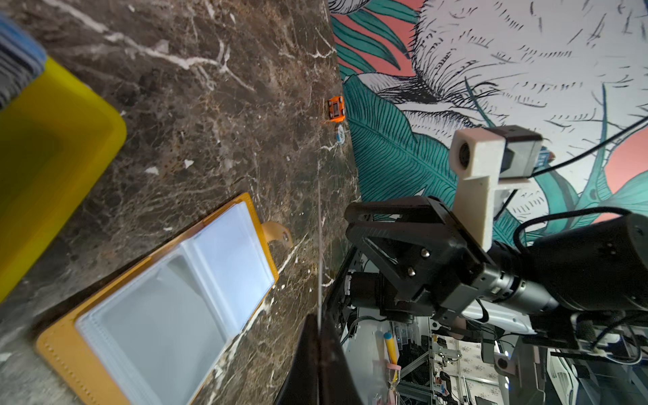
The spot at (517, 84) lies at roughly 49.3 centimeters from the camera.
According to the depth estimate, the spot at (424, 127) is 59.2 centimeters from the camera.
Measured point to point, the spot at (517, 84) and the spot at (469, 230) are 49.6 centimeters apart.
